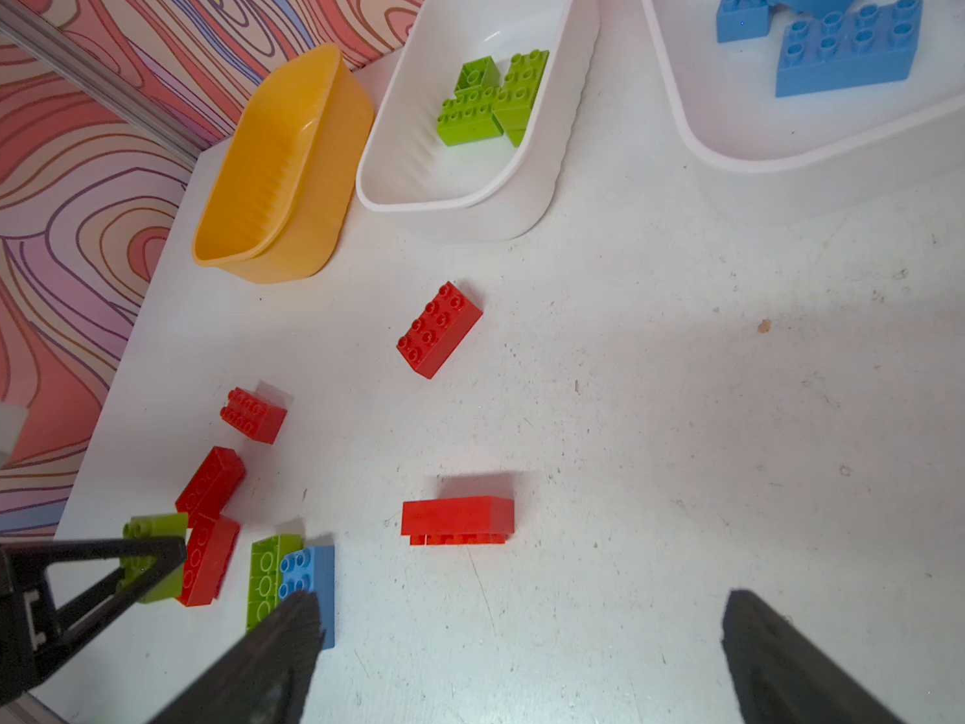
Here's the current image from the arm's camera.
In this image, would the blue lego near (849, 50) be right or left of the red lego near (447, 317)? right
Move the lime green lego near (275, 548), not the camera: which way, horizontally, gets it centred in the image? right
Is the red lego near (447, 317) too wide for a parallel gripper with a 5 cm stroke? nope
In image coordinates, must the lime green lego near (275, 548) move up or down to reach the red lego near (447, 317)? up
Which is it in the photo: is the blue lego near (849, 50) up or down from the lime green lego near (275, 548)? up
